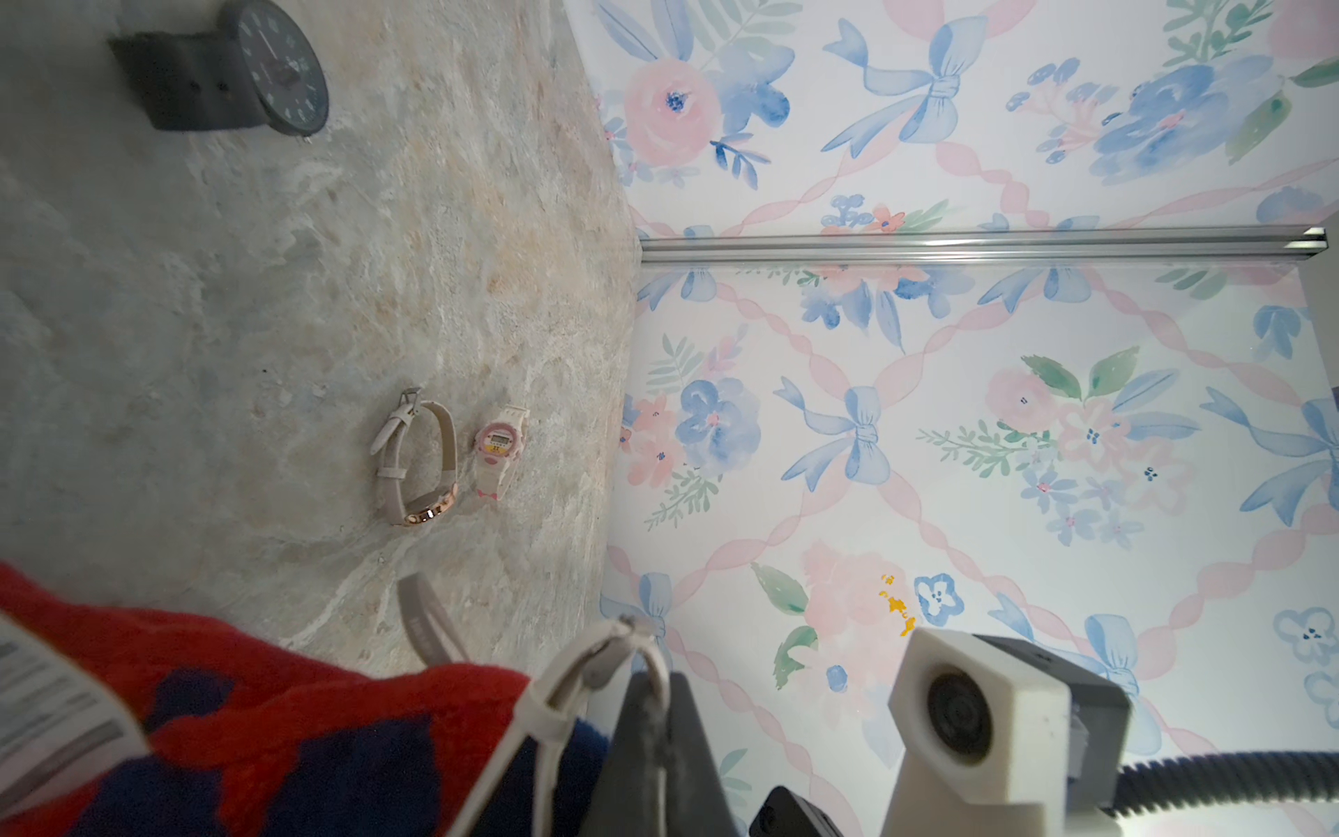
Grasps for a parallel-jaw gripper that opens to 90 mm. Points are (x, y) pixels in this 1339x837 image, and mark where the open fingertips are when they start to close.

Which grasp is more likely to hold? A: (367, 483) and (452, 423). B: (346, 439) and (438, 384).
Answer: A

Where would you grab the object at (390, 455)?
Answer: [[384, 536], [440, 395]]

